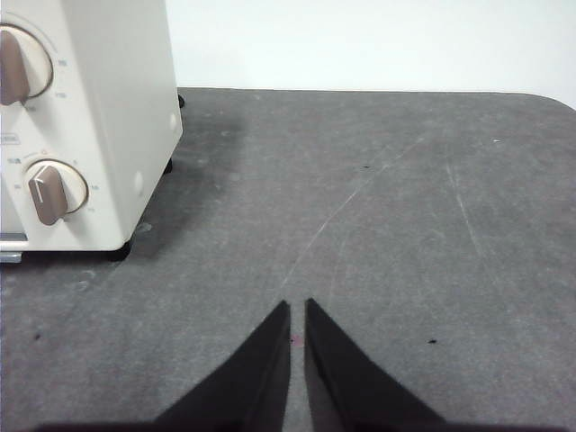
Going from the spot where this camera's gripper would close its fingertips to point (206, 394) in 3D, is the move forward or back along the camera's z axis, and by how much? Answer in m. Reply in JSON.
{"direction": "back", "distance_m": 0.050}

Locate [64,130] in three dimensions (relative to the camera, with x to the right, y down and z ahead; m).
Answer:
(-0.131, -0.048, 0.232)

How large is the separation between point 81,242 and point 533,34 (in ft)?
2.344

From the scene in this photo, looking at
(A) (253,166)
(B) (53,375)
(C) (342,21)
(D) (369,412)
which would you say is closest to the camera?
(D) (369,412)

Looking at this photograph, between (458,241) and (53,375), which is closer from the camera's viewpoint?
(53,375)

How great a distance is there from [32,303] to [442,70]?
0.661m

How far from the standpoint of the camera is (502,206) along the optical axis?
0.404 metres

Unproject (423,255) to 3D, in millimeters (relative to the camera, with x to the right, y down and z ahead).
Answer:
(106, 33, 336)

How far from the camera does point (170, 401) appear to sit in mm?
222

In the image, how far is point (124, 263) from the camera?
313 mm

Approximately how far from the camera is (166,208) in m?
0.379

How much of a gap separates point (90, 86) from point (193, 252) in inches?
5.78

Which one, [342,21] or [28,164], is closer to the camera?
[28,164]

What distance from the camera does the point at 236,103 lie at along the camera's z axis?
2.066 feet

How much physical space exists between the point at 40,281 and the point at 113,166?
109mm

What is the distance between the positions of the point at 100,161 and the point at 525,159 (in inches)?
18.64

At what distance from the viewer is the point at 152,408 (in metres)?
0.219

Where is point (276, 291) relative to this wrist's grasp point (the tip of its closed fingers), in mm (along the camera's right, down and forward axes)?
(-14, 26, 173)

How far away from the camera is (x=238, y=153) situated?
1.587 ft

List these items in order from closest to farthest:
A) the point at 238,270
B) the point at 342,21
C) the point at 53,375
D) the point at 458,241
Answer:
the point at 53,375 → the point at 238,270 → the point at 458,241 → the point at 342,21

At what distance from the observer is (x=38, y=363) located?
0.238m

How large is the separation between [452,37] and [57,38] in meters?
0.613

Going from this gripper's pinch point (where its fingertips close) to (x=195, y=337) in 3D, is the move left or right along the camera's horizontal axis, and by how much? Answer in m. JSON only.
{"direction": "left", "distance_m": 0.064}

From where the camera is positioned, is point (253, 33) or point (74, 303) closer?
point (74, 303)

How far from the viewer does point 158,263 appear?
31.5 centimetres

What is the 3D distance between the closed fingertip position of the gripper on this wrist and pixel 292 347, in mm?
142

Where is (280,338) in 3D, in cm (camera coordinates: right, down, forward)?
(-0.3, 2.9, 9.4)
